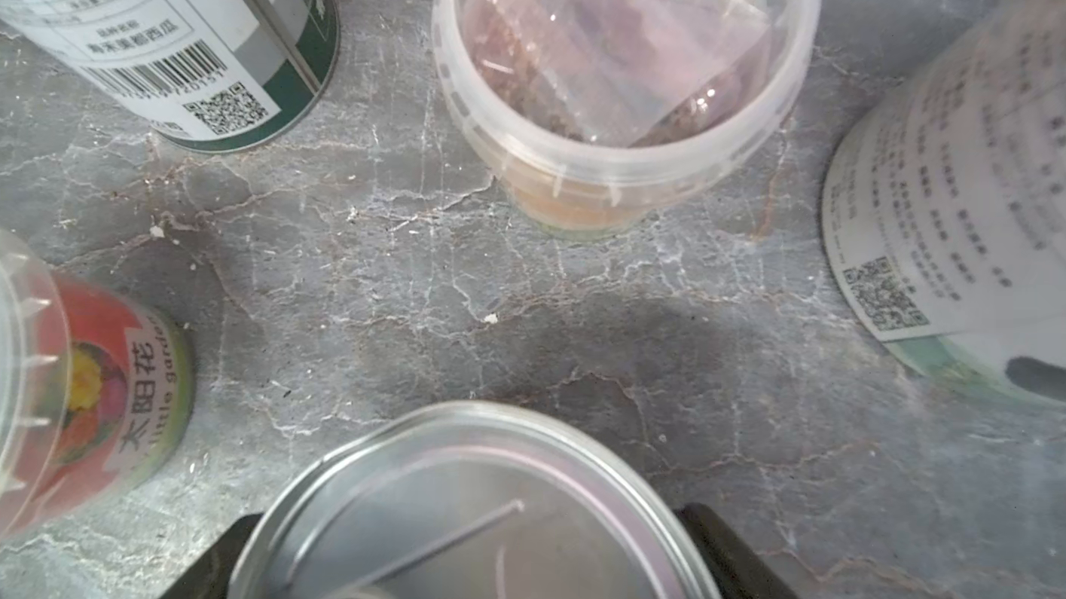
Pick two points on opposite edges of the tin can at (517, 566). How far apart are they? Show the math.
Physical span ≈ 7.0 cm
Edges: (236, 566), (705, 566)
Apparent span = 705 - 236 = 469 px
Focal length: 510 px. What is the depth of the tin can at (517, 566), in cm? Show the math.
Distance from the camera = focal length × physical span / apparent span = 510 × 7.0 / 469 = 7.6 cm
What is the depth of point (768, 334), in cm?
13.8
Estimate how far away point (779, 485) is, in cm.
13.0
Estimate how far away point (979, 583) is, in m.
0.121
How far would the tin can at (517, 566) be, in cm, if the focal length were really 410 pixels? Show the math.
Distance from the camera = focal length × physical span / apparent span = 410 × 7.0 / 469 = 6.1 cm
